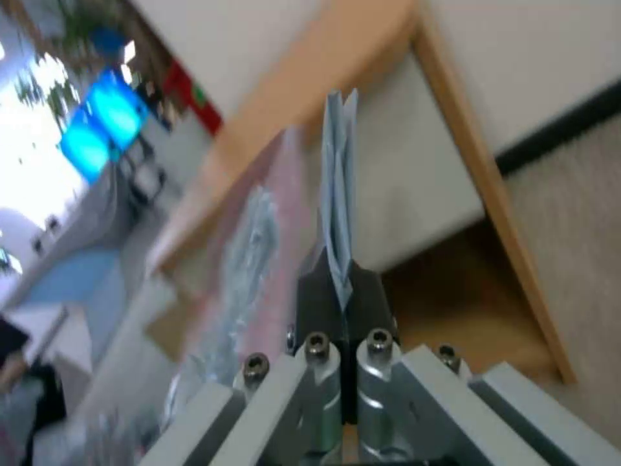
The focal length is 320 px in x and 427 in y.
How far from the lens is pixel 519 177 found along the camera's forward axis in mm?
655

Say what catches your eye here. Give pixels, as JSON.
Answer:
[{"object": "garbage bag", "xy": [337, 200]}]

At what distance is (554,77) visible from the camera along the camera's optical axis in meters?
0.56

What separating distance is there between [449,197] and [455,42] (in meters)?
0.36

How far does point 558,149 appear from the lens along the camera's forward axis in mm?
625

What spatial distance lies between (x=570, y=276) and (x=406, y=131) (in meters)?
0.42

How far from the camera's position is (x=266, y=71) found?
1.994ft

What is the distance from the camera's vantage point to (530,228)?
23.14 inches

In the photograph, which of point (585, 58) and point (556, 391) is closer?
point (556, 391)

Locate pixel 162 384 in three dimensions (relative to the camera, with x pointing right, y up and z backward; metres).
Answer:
(-0.684, -0.511, -1.442)

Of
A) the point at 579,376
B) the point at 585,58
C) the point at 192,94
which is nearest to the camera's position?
the point at 579,376

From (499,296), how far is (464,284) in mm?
60

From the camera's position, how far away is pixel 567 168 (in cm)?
59.0

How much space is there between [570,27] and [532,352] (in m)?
0.41

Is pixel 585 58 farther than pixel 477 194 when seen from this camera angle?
Yes

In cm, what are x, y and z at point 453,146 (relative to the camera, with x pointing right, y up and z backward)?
(12.2, 5.7, -26.9)

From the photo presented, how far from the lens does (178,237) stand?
424mm

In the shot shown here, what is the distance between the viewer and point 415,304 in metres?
0.59
